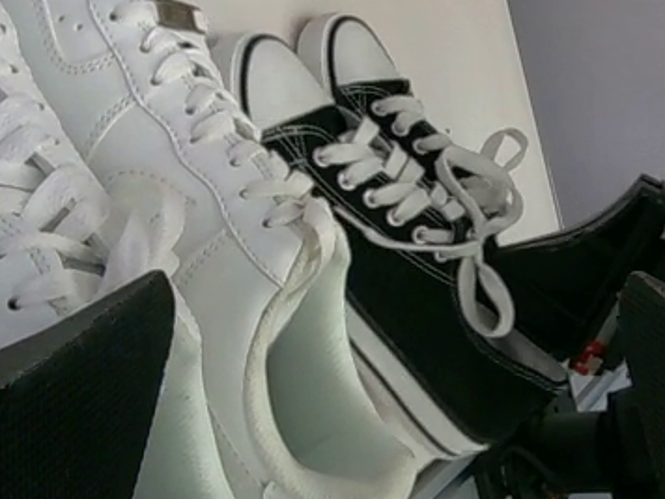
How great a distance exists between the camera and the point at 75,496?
4.39 inches

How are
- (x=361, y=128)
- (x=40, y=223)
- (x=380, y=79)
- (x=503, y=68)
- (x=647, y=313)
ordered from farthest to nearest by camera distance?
1. (x=503, y=68)
2. (x=380, y=79)
3. (x=361, y=128)
4. (x=40, y=223)
5. (x=647, y=313)

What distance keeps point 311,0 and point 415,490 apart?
0.32m

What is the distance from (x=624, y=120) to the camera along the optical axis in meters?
0.80

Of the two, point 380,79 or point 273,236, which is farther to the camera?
point 380,79

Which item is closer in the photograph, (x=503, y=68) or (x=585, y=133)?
(x=503, y=68)

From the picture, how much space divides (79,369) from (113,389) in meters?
0.01

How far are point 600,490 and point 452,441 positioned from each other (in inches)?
9.58

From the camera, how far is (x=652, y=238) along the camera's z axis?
33.9 cm

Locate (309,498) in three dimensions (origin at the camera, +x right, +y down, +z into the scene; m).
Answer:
(-0.007, 0.078, 0.239)

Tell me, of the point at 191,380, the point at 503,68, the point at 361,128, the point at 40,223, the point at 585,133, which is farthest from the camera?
the point at 585,133

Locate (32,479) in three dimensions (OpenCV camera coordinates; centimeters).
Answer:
(-3.8, 2.9, 9.9)

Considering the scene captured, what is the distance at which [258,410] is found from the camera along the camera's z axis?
0.24 metres

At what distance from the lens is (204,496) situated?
22.5 centimetres

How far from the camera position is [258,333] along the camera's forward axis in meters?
0.23

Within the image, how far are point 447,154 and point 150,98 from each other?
20.5 cm

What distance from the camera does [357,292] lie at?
368 millimetres

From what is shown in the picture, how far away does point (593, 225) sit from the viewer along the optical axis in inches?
14.11

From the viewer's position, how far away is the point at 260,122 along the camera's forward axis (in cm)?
35.0

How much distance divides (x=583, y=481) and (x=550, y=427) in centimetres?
4.7

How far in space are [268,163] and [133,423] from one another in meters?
0.13

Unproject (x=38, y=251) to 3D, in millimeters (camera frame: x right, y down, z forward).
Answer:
(-70, 0, 184)

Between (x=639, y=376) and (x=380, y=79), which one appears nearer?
(x=639, y=376)
